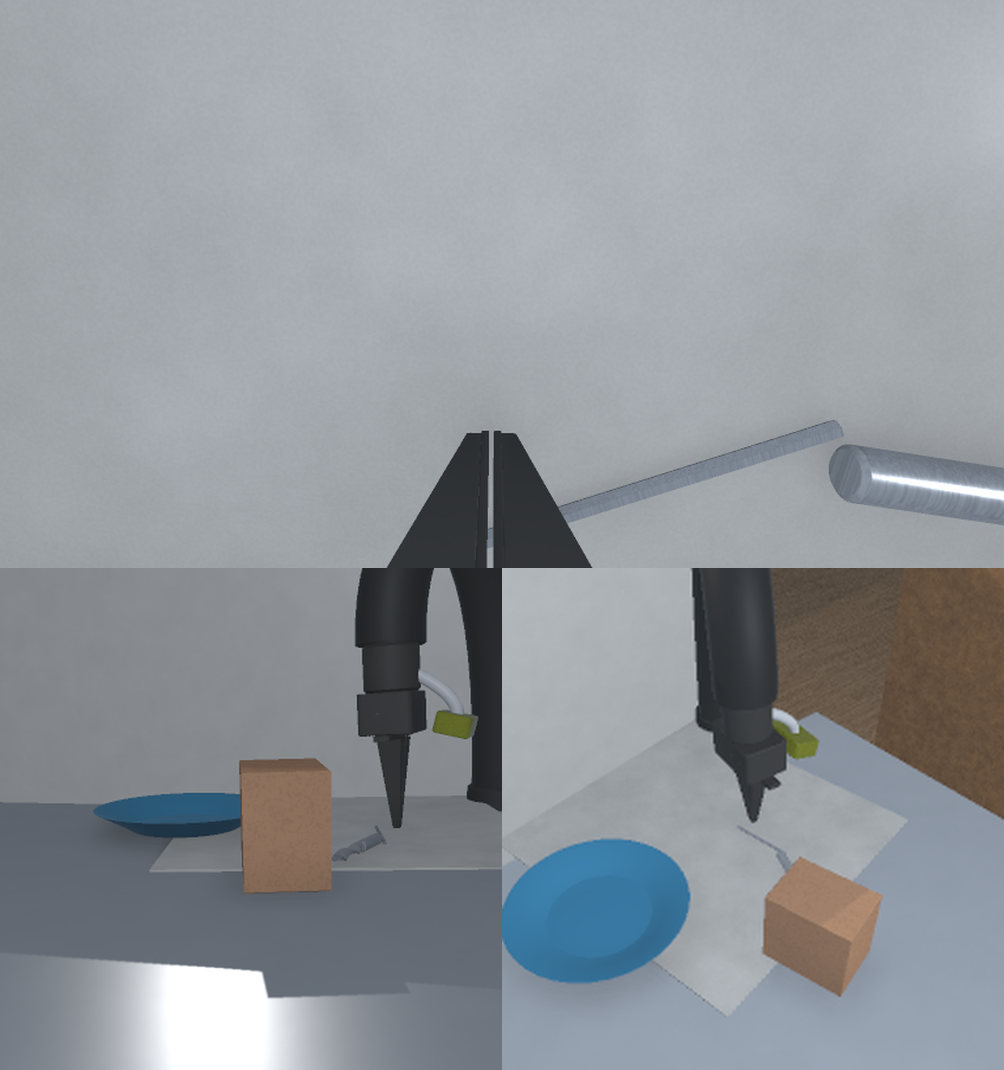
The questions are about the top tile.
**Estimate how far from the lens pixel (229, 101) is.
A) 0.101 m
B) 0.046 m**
A)

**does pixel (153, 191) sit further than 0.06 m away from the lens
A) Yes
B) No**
A)

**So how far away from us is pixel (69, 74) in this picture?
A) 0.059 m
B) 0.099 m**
B)

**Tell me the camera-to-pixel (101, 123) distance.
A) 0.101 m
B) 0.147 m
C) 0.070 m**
A)

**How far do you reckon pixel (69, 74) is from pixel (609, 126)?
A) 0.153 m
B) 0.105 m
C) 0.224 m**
B)

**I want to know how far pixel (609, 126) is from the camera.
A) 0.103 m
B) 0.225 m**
A)

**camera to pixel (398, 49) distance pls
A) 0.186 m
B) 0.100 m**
B)

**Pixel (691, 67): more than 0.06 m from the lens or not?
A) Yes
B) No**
A)

